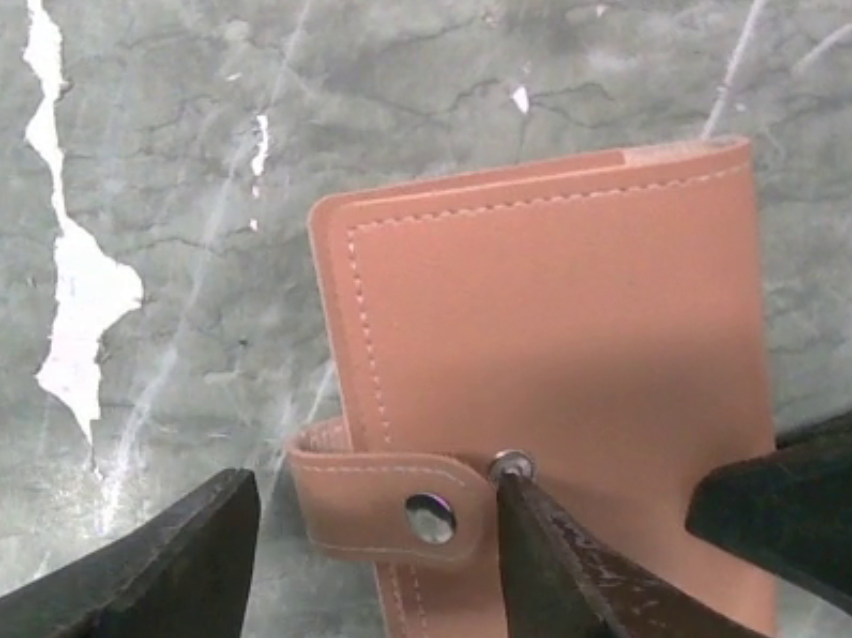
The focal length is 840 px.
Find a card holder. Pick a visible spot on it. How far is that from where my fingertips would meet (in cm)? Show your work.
Where the fingertips would meet: at (415, 501), depth: about 14.9 cm
Card holder: at (551, 320), depth: about 14.3 cm
Ahead = object depth - fingertip depth = 14.3 - 14.9 = -0.6 cm
Right of the fingertips: about 2.3 cm
Down from the fingertips: about -3.2 cm
Straight-line distance = sqrt(ahead^2 + right^2 + down^2) = sqrt((-0.6)^2 + 2.3^2 + (-3.2)^2) = 4.0 cm
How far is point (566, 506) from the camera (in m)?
0.154
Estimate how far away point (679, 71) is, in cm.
15.7
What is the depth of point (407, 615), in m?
0.163
